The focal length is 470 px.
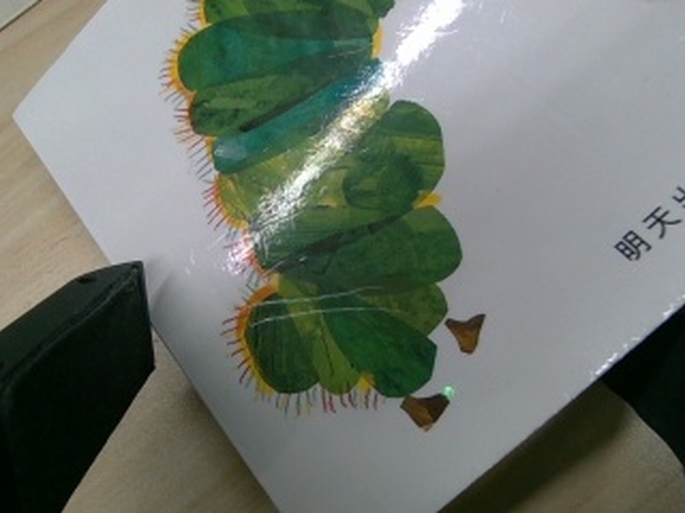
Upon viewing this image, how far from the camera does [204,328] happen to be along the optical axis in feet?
0.266

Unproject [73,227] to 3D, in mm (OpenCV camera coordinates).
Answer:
(-71, -8, 122)

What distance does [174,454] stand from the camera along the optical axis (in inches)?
3.99

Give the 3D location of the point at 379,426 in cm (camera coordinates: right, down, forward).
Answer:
(0.6, 2.6, 7.1)

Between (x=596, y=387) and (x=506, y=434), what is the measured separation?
4.2 cm

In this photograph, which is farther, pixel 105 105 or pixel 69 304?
pixel 105 105

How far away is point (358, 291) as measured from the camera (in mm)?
74

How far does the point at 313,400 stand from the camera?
0.243 feet

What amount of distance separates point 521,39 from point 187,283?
0.069 meters

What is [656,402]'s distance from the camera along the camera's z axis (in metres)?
0.073

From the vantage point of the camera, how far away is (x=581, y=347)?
0.065 meters

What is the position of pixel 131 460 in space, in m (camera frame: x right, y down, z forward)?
(-0.047, 0.045, 0.102)

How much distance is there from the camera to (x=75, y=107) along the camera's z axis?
97mm

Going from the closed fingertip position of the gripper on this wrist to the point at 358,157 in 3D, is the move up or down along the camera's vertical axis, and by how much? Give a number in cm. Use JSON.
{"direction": "up", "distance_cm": 2.4}

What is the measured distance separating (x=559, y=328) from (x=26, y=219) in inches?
5.20

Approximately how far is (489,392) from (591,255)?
0.080 feet

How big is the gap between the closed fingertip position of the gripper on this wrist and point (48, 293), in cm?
8.3

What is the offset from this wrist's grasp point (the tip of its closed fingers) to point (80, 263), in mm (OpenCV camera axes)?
(-76, -6, 5)

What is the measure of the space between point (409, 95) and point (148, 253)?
0.055 m

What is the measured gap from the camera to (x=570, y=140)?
0.069m

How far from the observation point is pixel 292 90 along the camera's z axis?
8.3 cm

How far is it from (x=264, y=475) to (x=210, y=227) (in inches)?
1.69

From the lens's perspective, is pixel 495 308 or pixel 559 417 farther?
pixel 559 417

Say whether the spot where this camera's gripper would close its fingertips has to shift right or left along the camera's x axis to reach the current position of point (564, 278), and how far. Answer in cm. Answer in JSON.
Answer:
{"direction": "right", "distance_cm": 2.4}
